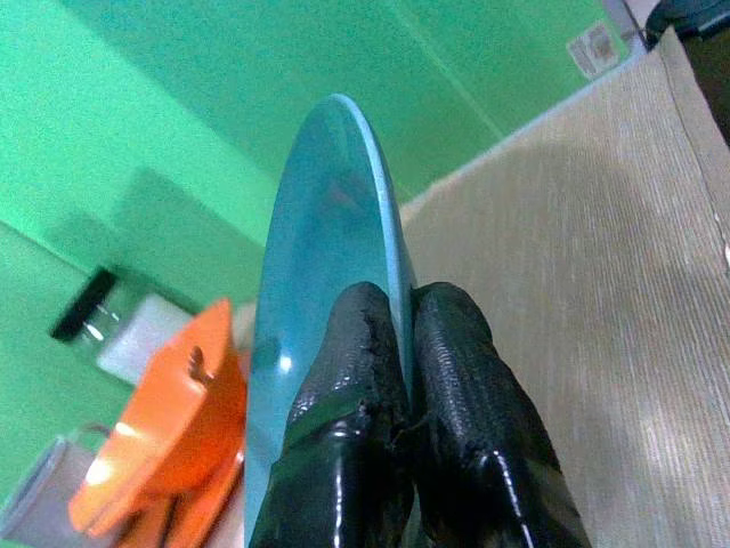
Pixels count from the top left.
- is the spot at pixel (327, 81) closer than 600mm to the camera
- Yes
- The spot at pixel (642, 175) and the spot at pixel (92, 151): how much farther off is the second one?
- ~226mm
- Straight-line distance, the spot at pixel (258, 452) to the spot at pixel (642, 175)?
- ~227mm
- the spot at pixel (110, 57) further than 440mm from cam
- No
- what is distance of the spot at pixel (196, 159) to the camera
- ~402mm
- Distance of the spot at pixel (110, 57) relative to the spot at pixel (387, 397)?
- ~384mm
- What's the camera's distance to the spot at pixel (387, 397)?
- ~64mm
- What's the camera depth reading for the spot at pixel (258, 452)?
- ~241mm
